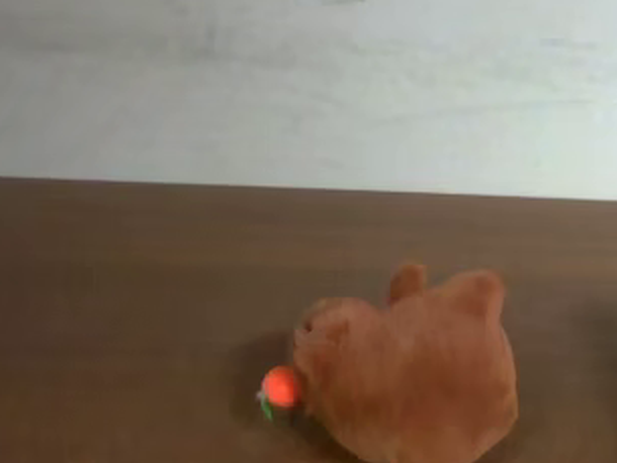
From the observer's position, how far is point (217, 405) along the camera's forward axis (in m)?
0.369

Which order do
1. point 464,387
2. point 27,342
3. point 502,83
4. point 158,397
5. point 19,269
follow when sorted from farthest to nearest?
1. point 502,83
2. point 19,269
3. point 27,342
4. point 158,397
5. point 464,387

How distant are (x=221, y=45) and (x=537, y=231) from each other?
1.025 feet

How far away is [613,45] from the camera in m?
0.543

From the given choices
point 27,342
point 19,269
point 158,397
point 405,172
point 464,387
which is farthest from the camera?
point 405,172

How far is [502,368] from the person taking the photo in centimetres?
28.8

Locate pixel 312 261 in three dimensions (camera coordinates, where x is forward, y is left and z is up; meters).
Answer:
(0.508, -0.005, -0.024)

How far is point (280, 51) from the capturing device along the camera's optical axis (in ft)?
1.917

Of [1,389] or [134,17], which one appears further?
[134,17]

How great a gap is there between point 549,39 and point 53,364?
1.483 feet

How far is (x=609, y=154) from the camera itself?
0.585 m

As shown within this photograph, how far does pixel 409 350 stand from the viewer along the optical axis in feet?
0.960

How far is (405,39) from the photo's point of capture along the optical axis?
22.28 inches

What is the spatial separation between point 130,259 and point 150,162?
0.500ft

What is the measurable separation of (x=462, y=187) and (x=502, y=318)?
0.698ft

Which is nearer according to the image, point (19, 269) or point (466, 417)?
point (466, 417)

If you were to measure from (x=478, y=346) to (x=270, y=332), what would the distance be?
0.567 ft

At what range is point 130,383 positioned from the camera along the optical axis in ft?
1.275

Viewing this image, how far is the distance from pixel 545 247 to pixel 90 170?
420 mm

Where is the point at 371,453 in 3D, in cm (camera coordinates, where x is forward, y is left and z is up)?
(30.1, -2.9, -10.4)

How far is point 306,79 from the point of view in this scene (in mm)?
592

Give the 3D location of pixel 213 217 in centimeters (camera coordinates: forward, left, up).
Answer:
(58.0, 7.7, 1.1)

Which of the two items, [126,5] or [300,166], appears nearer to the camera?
[126,5]
